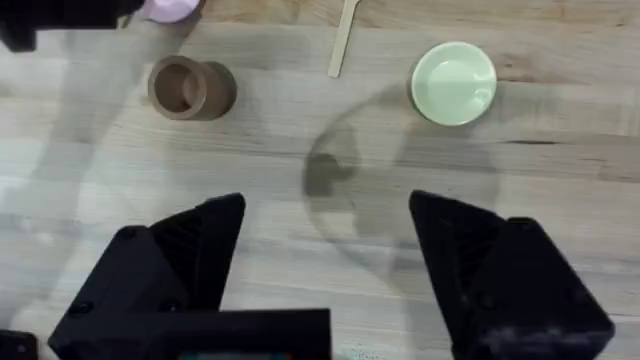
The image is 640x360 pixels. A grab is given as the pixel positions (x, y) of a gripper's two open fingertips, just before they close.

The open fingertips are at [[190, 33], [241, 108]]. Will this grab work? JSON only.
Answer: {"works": false, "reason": "slips"}

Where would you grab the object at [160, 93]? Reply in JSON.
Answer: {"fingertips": [[188, 130], [199, 49]]}

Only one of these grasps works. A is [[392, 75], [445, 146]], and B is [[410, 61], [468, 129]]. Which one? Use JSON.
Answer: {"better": "B", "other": "slips"}

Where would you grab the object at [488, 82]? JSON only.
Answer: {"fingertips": [[433, 42], [465, 127]]}

